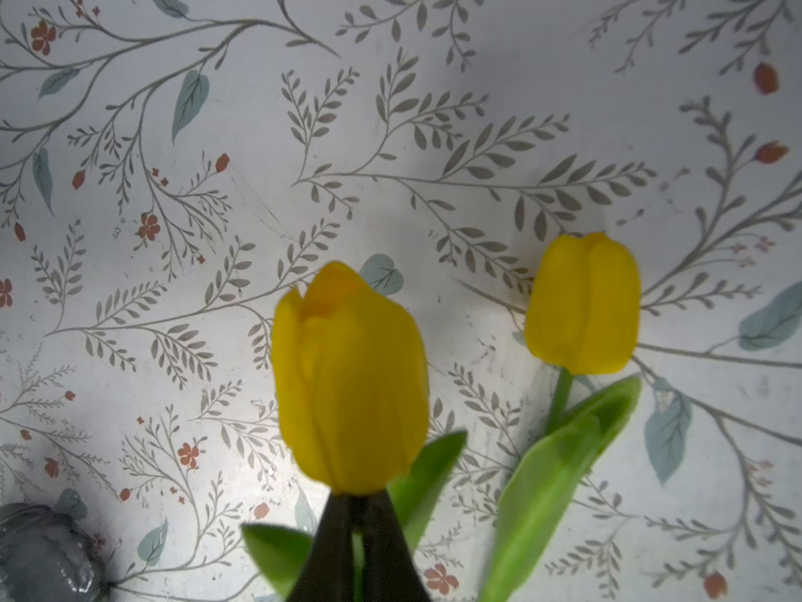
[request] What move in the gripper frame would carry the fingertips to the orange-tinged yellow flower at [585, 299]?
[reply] In the end effector's own frame, reaching the orange-tinged yellow flower at [585, 299] takes a move of 64mm to the right, 43mm up and 25mm forward.
